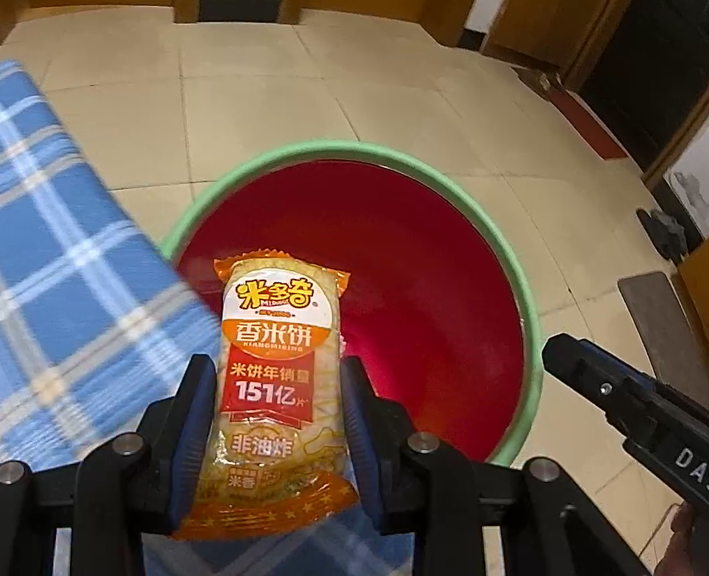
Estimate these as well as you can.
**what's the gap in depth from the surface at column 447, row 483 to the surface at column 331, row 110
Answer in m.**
1.15 metres behind.

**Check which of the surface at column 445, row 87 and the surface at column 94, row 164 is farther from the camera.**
The surface at column 445, row 87, I'd say.

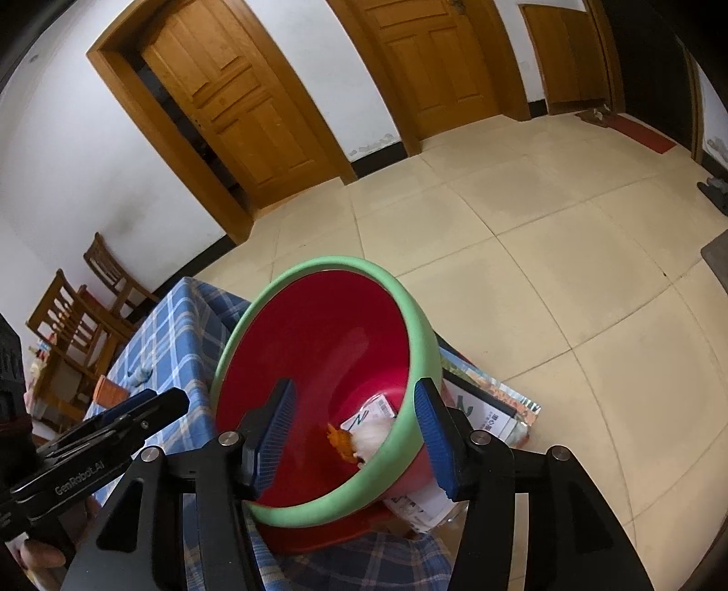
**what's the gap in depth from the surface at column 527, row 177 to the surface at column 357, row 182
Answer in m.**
0.61 metres behind.

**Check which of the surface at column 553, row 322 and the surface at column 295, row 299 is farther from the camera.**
The surface at column 553, row 322, I'd say.

